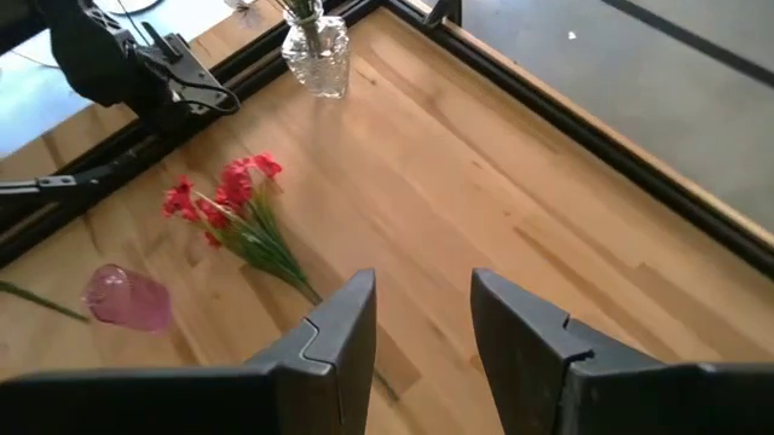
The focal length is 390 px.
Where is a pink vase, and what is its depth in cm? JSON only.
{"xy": [127, 296], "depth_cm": 39.7}
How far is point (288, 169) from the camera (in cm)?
51.7
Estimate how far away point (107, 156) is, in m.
0.549
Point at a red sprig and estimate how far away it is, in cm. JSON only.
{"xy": [224, 198], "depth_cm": 47.4}
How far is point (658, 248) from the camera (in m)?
0.412
